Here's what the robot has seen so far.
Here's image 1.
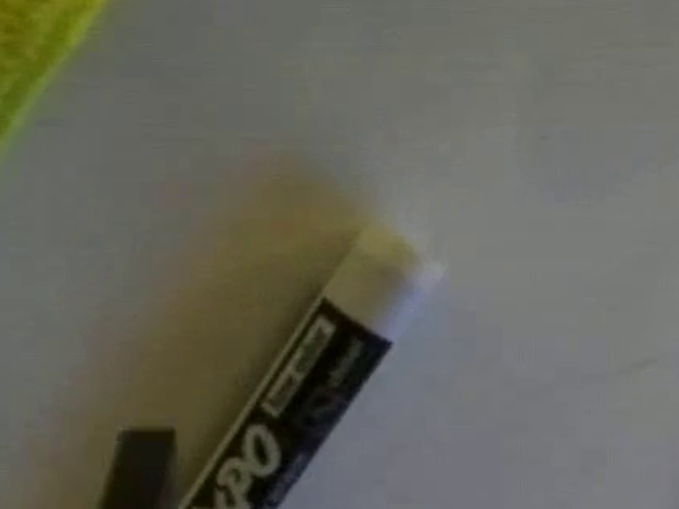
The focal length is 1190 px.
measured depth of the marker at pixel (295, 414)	24 centimeters
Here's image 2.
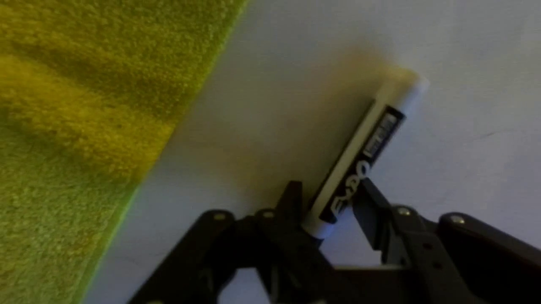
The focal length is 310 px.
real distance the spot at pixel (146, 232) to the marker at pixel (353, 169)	11 centimeters
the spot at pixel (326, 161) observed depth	16 centimeters
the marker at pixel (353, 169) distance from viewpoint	15 centimeters
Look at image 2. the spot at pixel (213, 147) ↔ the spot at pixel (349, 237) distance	9 centimeters
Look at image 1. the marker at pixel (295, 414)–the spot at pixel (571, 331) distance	7 centimeters
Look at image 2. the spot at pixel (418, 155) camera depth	17 centimeters
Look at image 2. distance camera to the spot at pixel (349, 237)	18 centimeters
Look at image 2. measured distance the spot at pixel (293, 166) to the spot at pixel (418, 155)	7 centimeters
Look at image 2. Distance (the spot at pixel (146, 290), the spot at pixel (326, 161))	11 centimeters
